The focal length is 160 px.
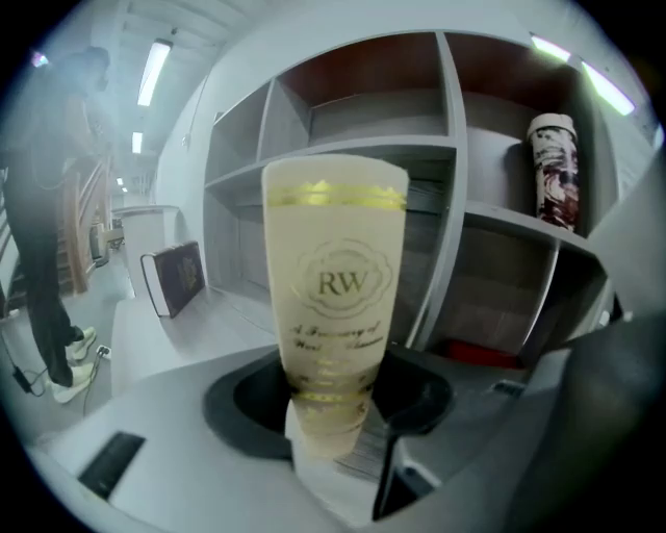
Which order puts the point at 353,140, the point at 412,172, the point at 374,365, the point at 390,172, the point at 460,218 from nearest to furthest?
1. the point at 390,172
2. the point at 374,365
3. the point at 460,218
4. the point at 353,140
5. the point at 412,172

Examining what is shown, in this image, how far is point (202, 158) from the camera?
642 millimetres

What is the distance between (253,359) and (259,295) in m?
0.447

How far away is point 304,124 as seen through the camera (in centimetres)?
29.5

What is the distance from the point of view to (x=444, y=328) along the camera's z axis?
0.268 meters

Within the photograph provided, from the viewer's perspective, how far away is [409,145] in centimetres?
13.2

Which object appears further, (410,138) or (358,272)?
(410,138)

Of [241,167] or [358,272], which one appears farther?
[241,167]

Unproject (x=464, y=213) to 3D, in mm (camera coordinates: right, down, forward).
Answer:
(135, -54, 128)

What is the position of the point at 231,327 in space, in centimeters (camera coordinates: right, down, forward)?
(-22.4, 13.5, 30.2)

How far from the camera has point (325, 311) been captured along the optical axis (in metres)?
0.051

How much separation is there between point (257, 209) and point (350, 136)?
351 mm

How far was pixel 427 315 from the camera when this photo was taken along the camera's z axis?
157 millimetres

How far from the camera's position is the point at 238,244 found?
540 millimetres

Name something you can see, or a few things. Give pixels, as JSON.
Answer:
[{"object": "patterned canister", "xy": [552, 171]}]

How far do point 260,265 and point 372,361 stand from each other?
0.514 m

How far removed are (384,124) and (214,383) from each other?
0.409 metres

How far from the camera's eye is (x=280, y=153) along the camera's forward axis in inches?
10.74
